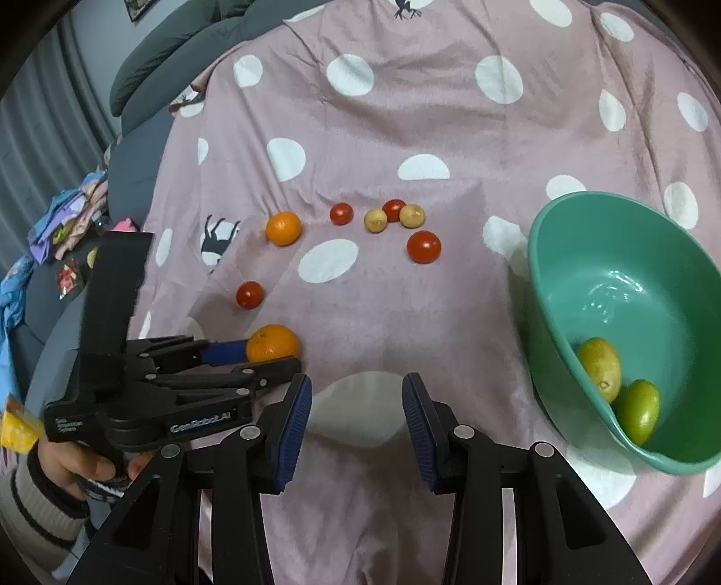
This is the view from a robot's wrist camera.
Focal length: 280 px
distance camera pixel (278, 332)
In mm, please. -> 202
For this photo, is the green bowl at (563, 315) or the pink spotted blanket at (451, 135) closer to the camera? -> green bowl
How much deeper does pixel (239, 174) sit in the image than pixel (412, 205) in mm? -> 73
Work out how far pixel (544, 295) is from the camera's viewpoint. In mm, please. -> 105
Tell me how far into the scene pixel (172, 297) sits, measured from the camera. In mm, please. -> 313
